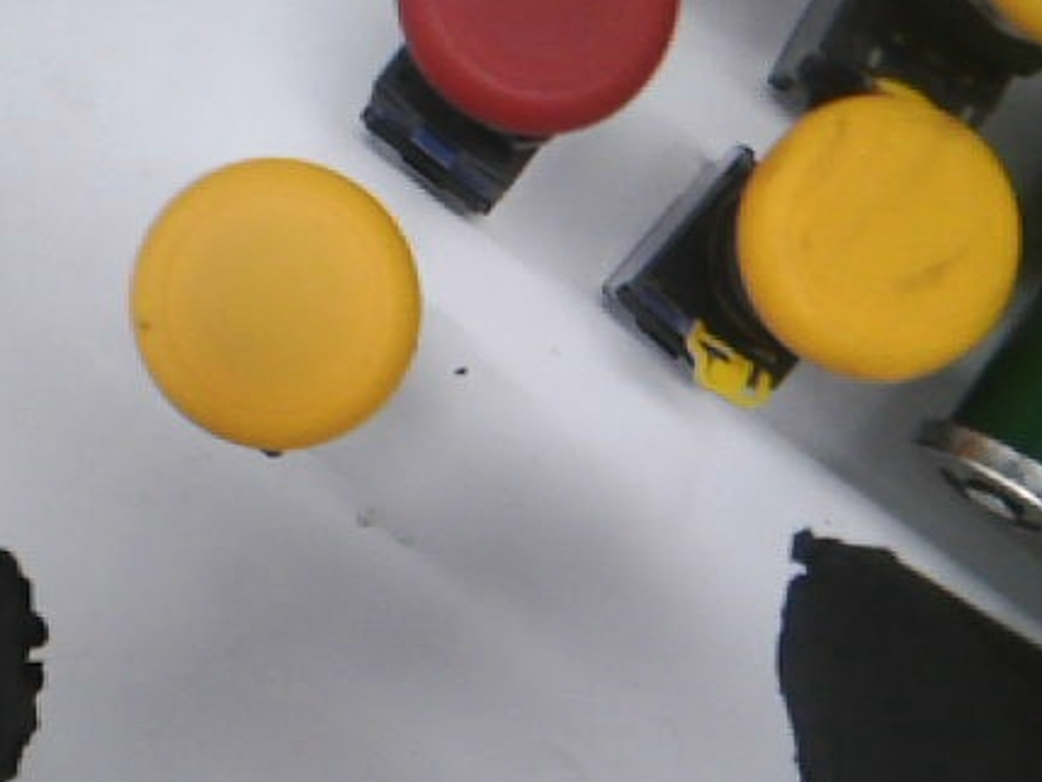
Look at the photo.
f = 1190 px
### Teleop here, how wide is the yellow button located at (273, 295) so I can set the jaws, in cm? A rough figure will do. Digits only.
4

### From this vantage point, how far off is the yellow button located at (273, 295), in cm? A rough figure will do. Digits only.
15

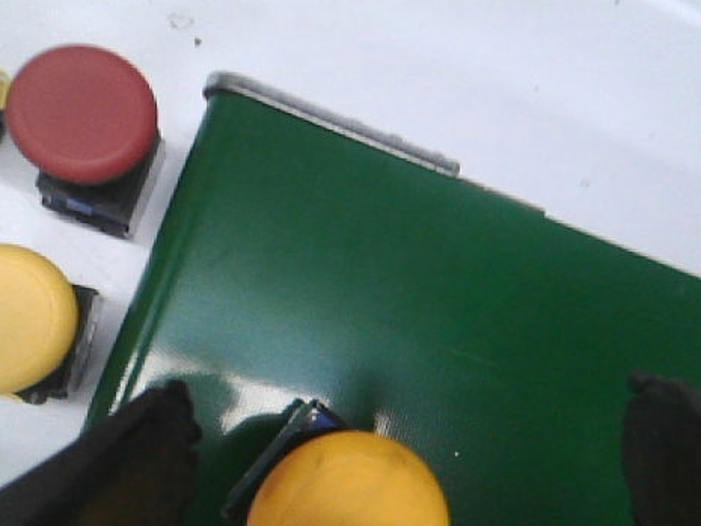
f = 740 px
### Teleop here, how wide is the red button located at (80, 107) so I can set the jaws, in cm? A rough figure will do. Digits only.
4

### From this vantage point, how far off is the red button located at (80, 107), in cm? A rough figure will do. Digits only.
20

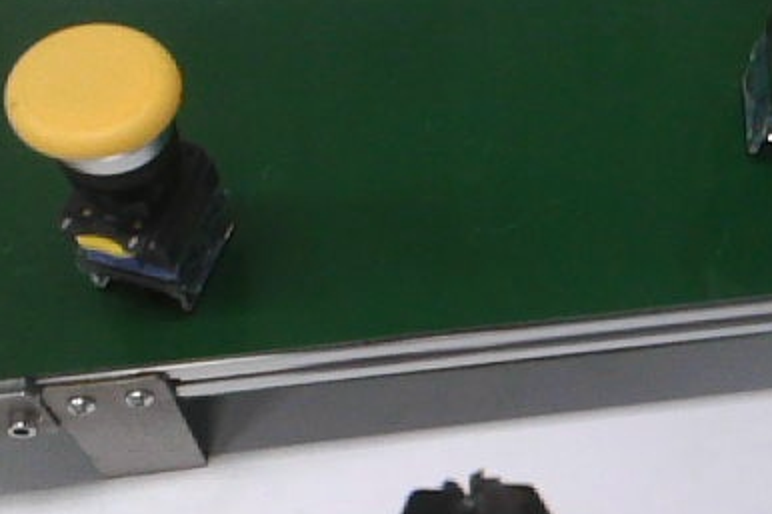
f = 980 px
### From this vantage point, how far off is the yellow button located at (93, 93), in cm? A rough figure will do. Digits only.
22

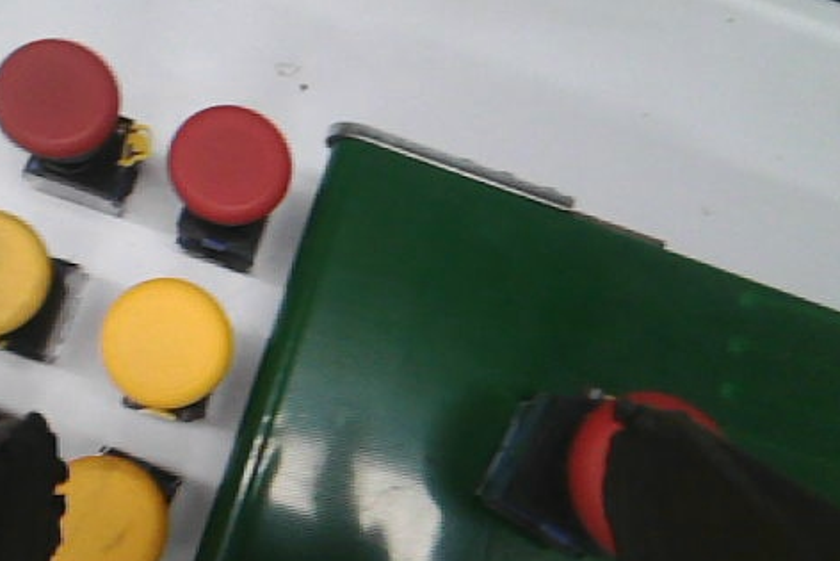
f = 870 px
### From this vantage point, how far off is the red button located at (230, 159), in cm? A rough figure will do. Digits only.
27

